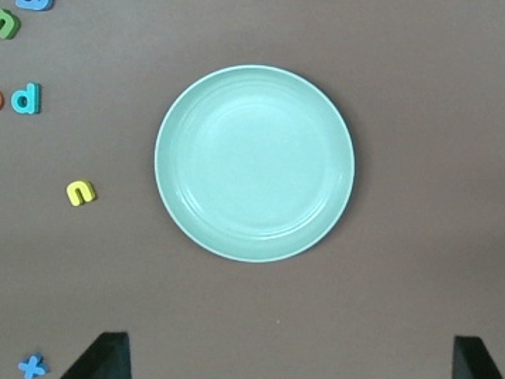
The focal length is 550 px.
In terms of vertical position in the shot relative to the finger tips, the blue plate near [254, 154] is further up.
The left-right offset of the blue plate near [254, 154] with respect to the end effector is 6.5 cm left.
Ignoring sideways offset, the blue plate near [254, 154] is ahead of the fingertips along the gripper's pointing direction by 40.3 cm.
